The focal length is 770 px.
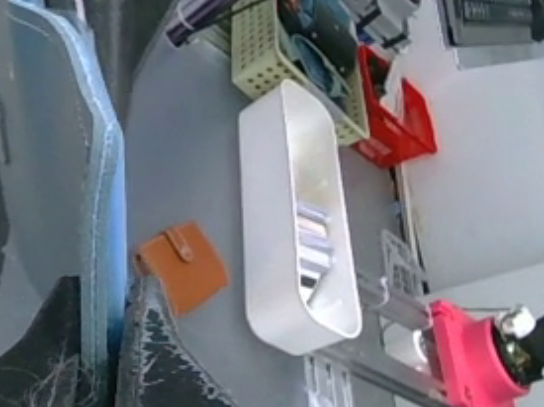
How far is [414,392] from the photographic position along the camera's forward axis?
101.2 cm

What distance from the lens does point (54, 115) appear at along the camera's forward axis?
146mm

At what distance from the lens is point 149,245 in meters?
0.736

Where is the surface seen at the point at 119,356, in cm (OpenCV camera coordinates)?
(-2.1, 2.1, 10.5)

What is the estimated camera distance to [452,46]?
0.756 metres

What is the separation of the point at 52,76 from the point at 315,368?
0.791m

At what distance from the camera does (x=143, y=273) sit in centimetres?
71.5

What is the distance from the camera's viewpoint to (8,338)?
0.584 metres

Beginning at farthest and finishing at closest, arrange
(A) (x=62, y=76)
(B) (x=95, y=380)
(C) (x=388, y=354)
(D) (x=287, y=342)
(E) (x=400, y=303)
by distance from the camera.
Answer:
(E) (x=400, y=303)
(C) (x=388, y=354)
(D) (x=287, y=342)
(A) (x=62, y=76)
(B) (x=95, y=380)

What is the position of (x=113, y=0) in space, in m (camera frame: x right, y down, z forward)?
(-0.039, -0.050, 0.183)

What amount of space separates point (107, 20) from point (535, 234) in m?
3.119

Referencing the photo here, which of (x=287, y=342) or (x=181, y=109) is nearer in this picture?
(x=287, y=342)

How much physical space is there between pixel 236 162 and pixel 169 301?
279mm

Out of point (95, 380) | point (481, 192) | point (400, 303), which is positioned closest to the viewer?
point (95, 380)

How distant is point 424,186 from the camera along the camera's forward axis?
11.836 ft

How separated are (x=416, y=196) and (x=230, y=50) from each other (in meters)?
2.643

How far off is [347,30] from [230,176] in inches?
15.35

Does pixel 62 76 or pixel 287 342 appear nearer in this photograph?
pixel 62 76

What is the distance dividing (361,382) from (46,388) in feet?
2.991

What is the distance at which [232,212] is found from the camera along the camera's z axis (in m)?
0.903

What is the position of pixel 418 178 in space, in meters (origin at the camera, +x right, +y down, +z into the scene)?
(0.651, -0.117, 3.639)

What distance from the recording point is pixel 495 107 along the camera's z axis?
137.32 inches
